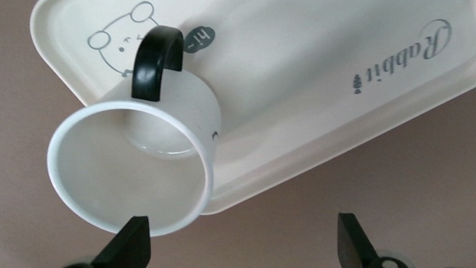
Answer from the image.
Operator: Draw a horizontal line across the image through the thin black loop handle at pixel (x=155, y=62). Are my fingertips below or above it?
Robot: The fingertips appear below the thin black loop handle at pixel (x=155, y=62) in the image.
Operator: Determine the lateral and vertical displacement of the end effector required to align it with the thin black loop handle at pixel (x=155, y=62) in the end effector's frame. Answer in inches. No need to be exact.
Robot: Move the gripper 2 inches to the left and 3 inches up.
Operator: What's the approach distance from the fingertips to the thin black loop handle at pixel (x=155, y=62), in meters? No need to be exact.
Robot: 0.02 meters ahead.
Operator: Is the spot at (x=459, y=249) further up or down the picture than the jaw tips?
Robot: In the picture, the spot at (x=459, y=249) appears further down.
